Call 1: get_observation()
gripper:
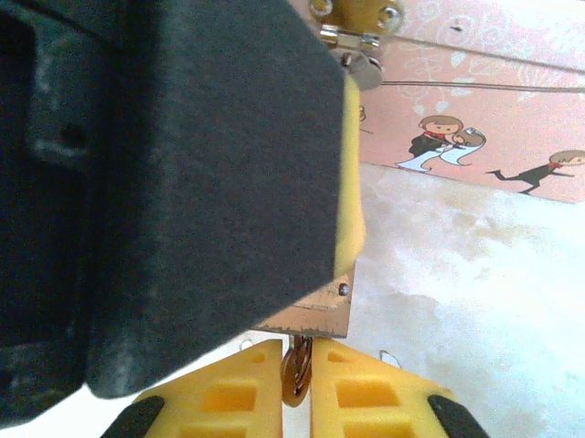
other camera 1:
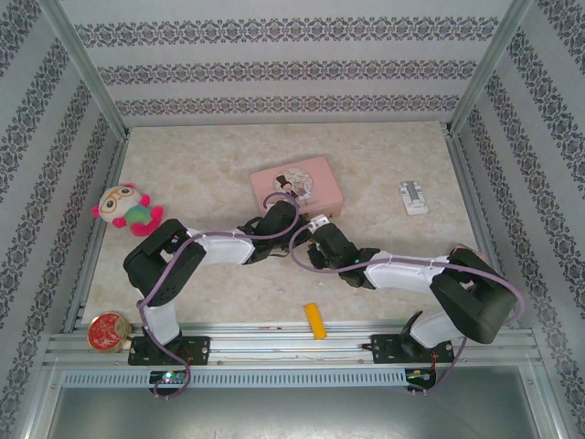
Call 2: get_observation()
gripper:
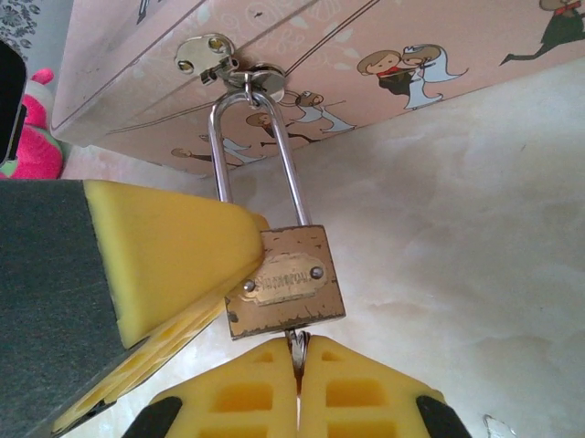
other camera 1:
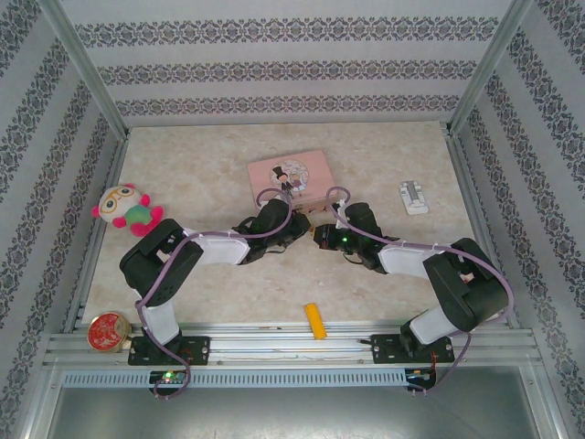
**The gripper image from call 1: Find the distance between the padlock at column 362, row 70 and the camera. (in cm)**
9.8 cm.

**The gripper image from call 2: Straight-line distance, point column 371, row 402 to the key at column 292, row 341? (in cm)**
2.4 cm.

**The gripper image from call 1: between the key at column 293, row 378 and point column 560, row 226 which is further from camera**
Point column 560, row 226.

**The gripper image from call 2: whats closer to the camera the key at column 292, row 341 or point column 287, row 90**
The key at column 292, row 341.

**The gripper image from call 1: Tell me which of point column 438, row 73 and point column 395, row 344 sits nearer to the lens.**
Point column 438, row 73.

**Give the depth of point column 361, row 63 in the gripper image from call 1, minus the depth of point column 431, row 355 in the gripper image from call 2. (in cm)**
-2.5 cm.

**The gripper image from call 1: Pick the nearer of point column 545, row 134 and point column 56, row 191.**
Point column 56, row 191.

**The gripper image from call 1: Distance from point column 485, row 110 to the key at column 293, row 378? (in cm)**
9.6 cm.

